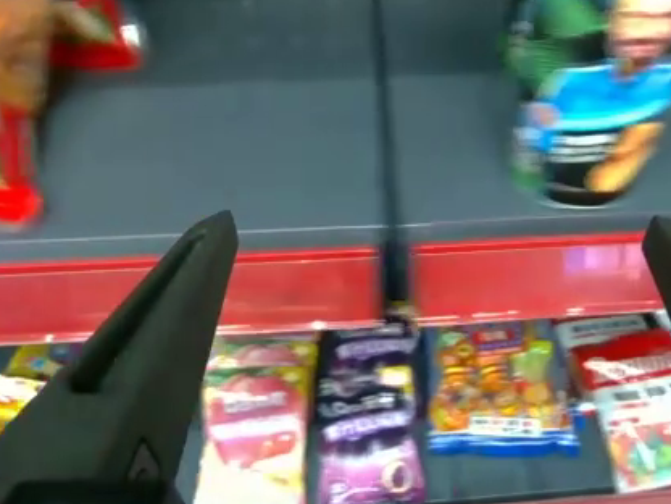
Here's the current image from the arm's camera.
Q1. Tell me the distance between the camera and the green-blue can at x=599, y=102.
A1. ~19.9 cm

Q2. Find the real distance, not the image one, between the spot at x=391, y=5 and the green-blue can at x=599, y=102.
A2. ~25.2 cm

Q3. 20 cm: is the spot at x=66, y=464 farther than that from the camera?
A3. No

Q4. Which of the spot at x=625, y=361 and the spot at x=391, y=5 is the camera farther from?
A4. The spot at x=625, y=361

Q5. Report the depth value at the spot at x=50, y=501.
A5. ~6.8 cm

